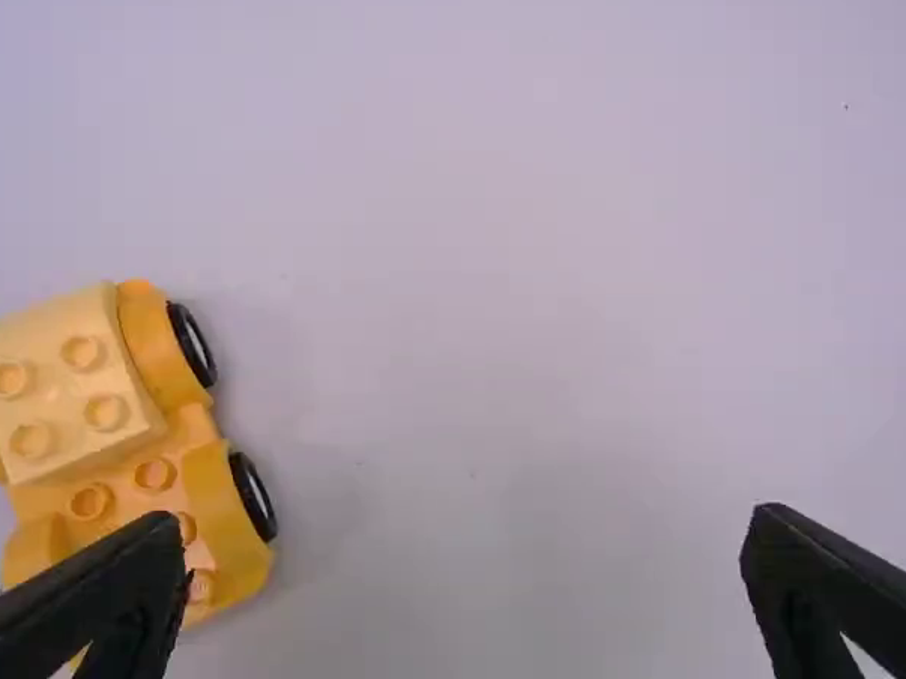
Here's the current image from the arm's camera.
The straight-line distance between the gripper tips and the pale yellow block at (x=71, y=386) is 110 mm.
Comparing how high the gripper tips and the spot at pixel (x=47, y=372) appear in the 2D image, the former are lower.
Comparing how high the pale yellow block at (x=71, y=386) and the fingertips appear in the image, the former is higher.
